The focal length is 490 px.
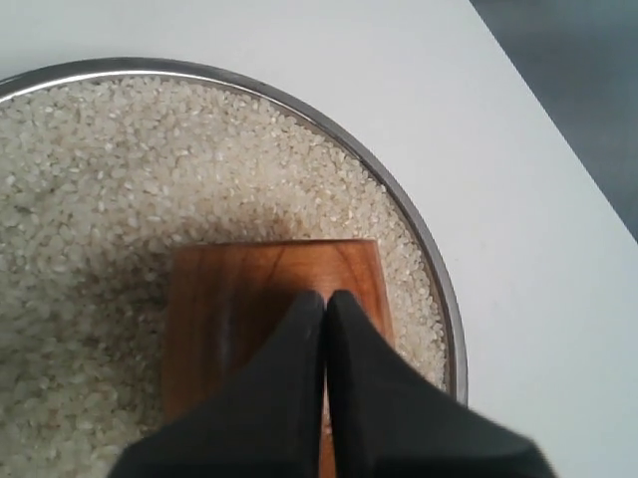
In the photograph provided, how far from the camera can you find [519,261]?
299mm

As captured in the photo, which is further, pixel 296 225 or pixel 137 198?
pixel 296 225

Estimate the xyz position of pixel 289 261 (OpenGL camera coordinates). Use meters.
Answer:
(-0.008, -0.012, -0.131)

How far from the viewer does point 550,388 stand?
273 mm

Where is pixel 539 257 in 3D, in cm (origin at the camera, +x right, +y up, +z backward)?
(13.7, -2.4, -30.7)

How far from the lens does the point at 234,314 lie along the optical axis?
0.420ft

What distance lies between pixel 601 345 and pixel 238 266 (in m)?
0.27

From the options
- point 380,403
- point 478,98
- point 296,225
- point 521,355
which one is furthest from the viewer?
point 478,98

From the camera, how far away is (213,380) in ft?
0.42

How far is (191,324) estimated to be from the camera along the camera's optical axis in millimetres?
133

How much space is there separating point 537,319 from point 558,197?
9.5cm

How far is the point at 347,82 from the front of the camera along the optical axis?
297 mm

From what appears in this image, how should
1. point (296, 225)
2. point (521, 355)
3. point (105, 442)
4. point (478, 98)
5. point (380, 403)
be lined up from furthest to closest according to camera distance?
point (478, 98)
point (521, 355)
point (296, 225)
point (105, 442)
point (380, 403)

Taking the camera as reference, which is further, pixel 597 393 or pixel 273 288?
pixel 597 393

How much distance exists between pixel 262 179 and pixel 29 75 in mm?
93

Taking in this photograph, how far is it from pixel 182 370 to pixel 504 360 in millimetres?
195

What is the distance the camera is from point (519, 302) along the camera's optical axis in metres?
0.29

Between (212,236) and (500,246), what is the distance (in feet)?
0.61

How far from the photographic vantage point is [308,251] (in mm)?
133

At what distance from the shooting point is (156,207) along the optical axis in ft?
0.59

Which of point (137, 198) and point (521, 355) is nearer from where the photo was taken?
point (137, 198)

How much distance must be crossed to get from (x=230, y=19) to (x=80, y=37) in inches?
3.20

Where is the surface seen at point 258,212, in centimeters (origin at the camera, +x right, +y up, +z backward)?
(-2.5, 0.2, -20.2)
